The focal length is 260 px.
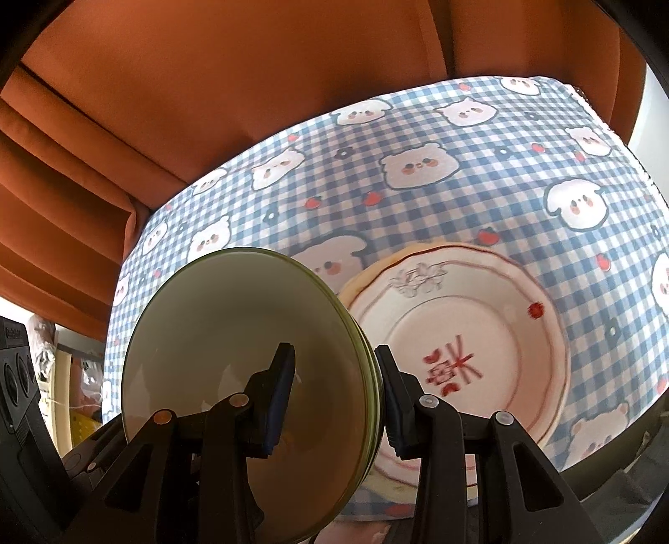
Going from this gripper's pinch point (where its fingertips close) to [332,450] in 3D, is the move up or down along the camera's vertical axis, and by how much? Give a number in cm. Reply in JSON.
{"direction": "down", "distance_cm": 3.3}

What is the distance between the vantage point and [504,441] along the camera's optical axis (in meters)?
0.05

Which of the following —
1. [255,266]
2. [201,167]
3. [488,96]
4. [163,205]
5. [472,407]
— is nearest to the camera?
[255,266]

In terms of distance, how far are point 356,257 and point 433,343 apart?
0.415ft

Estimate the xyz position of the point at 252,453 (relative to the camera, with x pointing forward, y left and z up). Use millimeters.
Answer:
(61, 23, -49)

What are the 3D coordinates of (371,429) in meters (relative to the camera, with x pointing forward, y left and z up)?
(0.064, -0.011, -0.040)

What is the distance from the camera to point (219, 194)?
0.43m

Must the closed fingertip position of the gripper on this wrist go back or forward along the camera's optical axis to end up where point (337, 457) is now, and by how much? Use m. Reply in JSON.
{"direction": "back", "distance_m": 0.040}

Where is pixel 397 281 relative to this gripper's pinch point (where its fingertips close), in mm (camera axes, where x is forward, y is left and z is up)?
(64, -48, 41)

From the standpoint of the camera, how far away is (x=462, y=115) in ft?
1.00

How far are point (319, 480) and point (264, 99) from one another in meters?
0.52

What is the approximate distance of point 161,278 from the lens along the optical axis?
406 mm

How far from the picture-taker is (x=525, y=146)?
0.25 m

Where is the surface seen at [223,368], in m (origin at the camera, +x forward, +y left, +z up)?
(0.129, 0.061, -0.045)

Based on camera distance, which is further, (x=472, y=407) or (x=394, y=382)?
(x=472, y=407)

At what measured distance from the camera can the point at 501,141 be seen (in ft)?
0.86

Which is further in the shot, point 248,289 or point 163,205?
point 163,205

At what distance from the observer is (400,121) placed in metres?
0.34

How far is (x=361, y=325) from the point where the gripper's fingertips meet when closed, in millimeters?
68

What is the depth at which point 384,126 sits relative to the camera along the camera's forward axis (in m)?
0.35

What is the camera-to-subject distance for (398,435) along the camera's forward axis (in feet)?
0.21

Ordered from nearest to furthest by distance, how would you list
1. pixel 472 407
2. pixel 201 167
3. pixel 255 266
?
pixel 255 266
pixel 472 407
pixel 201 167

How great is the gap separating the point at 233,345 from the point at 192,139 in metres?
0.48

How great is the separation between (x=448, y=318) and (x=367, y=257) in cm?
11.2

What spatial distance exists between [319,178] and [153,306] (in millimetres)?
296

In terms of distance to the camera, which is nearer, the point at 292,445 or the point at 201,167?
the point at 292,445

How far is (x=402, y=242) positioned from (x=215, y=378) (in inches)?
8.50
